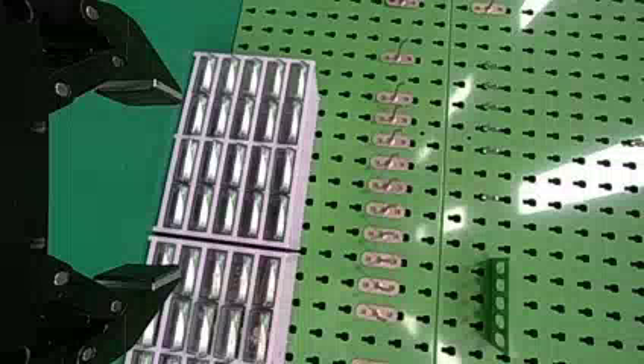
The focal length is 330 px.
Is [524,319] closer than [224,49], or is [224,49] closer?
[524,319]

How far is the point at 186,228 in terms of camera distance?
52.5 cm

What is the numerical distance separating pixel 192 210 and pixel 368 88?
0.448 m

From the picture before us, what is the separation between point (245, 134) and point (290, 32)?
37.5 cm

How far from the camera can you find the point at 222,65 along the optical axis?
586 millimetres

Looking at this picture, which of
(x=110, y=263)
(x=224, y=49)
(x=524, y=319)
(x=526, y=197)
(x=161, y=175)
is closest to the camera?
(x=110, y=263)

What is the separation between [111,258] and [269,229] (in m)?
0.222

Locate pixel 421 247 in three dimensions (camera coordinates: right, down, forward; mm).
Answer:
(193, 124, 647)

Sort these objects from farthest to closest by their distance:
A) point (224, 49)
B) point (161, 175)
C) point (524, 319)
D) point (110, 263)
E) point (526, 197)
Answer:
point (224, 49)
point (526, 197)
point (524, 319)
point (161, 175)
point (110, 263)

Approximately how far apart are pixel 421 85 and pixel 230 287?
56.6cm

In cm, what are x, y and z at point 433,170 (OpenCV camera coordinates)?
(23.4, -3.1, 69.6)

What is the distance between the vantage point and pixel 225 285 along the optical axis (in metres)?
0.494

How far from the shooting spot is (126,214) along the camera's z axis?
0.472 metres

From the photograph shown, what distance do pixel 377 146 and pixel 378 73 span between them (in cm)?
17.3

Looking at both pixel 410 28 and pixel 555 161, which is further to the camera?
pixel 410 28

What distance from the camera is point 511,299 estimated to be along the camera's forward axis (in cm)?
55.5

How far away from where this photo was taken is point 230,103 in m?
0.567

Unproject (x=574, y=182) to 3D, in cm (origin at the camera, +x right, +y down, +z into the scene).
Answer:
(51.5, -0.5, 66.5)

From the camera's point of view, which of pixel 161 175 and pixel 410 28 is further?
pixel 410 28

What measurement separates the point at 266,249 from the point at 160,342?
204mm

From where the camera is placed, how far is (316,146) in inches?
27.72

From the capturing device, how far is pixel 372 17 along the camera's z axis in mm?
767

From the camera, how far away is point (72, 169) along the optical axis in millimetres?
380
